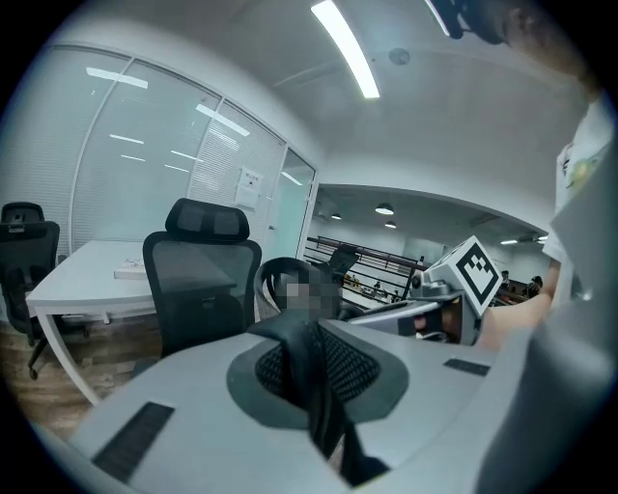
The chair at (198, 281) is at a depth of 0.54 m.
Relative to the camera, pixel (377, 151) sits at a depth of 2.14 m.
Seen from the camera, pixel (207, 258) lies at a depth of 0.57 m.
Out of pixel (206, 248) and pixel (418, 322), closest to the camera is pixel (418, 322).
